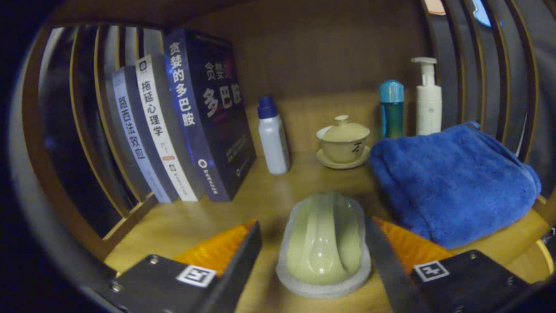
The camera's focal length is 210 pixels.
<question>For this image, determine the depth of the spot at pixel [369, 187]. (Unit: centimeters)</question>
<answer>~23.8 centimetres</answer>
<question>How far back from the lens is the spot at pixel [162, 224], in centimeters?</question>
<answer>~24.2 centimetres</answer>
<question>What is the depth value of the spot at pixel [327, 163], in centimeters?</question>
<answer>~30.1 centimetres</answer>
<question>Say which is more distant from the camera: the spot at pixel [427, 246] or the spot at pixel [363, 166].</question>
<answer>The spot at pixel [363, 166]</answer>
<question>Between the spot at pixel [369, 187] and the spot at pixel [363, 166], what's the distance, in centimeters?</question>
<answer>~6.2 centimetres</answer>
